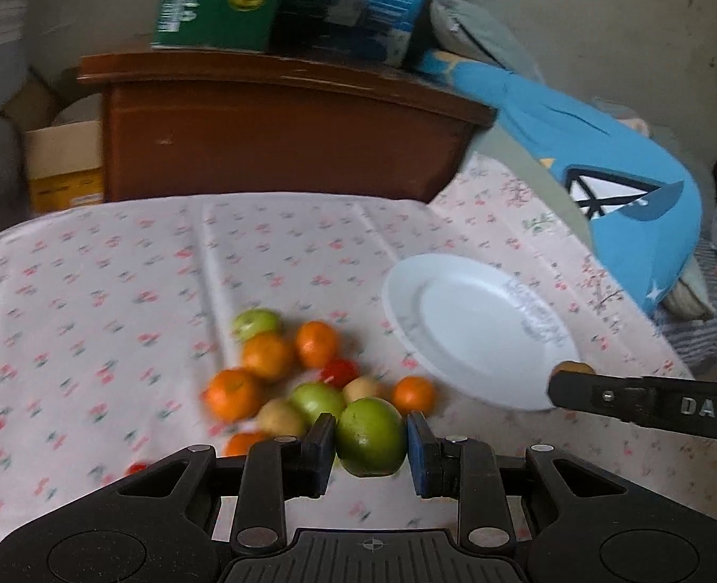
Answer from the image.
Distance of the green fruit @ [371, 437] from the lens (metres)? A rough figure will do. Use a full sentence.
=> The range from the camera to the green fruit @ [371, 437] is 0.13 metres.
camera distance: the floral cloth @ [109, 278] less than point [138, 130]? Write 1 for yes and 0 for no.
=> 1
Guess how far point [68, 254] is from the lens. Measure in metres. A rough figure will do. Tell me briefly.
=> Along the camera's viewing axis, point [68, 254] is 0.29 metres out.
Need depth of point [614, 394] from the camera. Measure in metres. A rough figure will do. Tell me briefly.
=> Along the camera's viewing axis, point [614, 394] is 0.13 metres out.
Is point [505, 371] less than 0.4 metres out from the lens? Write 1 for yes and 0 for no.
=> 1
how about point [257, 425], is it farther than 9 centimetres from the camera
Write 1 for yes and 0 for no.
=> 1
